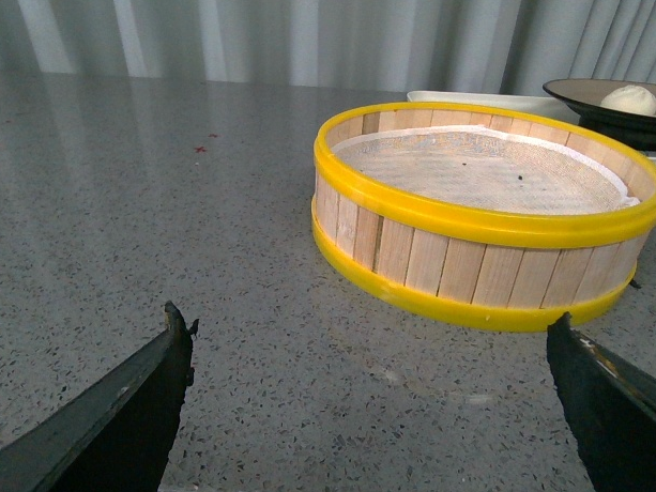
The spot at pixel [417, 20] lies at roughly 67 centimetres from the camera.
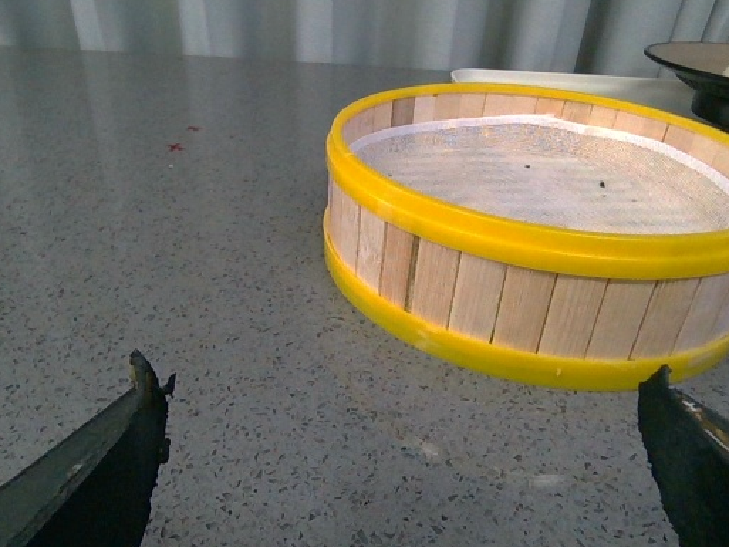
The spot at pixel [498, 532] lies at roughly 17 centimetres from the camera.
